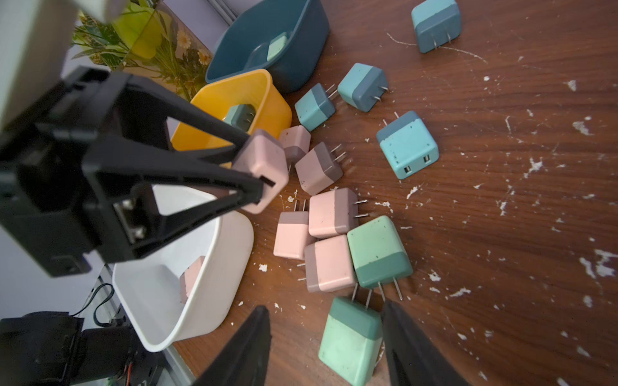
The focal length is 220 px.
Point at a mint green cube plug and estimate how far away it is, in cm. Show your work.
Pixel: (352, 330)
Edge pixels: (323, 334), (379, 350)
Size in pixels = √((379 - 323)² + (350 - 334)²) = 58 px
Physical size ≈ 4.4 cm
Distance from the camera = focal length × physical size / size in pixels = 220 × 4.4 / 58 = 16.7 cm
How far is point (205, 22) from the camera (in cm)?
64.0
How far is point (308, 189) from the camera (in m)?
0.258
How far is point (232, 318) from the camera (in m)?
0.270
